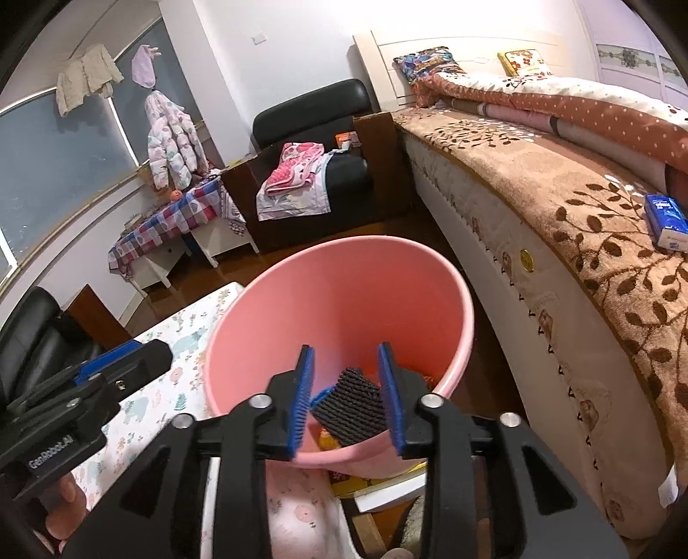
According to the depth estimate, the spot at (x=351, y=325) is 323mm from the camera.
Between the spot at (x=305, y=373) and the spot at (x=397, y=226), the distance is 1204mm.
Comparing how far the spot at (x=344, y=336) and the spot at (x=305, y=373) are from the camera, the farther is the spot at (x=344, y=336).
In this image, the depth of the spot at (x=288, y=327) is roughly 291mm.
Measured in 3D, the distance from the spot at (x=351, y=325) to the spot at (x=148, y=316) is 1881mm.
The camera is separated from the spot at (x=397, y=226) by 1232mm.
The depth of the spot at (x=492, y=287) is 531mm.
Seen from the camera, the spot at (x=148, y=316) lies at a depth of 1527mm.
